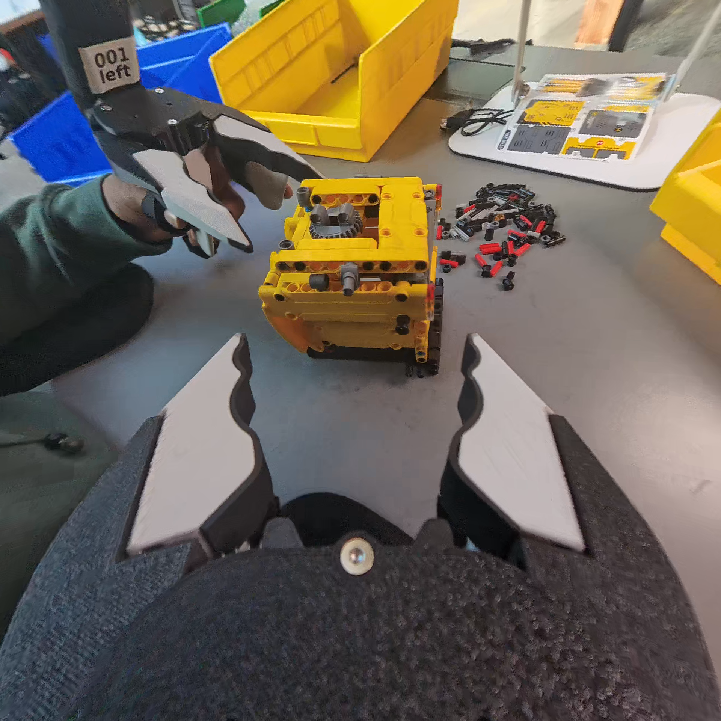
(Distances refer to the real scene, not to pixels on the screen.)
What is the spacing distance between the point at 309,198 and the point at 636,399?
0.762 feet

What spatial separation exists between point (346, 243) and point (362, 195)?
0.137ft

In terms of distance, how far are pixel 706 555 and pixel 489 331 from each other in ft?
0.524

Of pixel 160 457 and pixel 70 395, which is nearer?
pixel 160 457

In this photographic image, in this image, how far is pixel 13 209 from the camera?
0.873ft

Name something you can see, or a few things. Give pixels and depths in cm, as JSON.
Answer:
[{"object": "yellow brick model", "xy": [351, 269], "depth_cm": 13.7}]

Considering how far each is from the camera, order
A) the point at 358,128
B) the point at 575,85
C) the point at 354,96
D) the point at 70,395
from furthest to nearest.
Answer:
the point at 354,96, the point at 575,85, the point at 358,128, the point at 70,395

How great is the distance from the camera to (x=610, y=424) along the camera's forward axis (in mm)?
183

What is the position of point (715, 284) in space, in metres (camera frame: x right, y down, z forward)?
(0.250, -0.054, 0.213)

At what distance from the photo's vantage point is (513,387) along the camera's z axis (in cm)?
9.7

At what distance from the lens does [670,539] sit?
15.2cm

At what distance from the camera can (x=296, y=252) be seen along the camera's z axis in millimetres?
151

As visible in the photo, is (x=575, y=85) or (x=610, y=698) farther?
(x=575, y=85)

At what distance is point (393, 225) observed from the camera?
0.494 ft

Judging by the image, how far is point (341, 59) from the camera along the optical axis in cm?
51.8

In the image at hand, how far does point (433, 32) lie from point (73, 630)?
58.8 cm

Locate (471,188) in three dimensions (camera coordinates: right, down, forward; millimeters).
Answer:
(116, -181, 318)

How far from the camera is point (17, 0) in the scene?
1633 millimetres
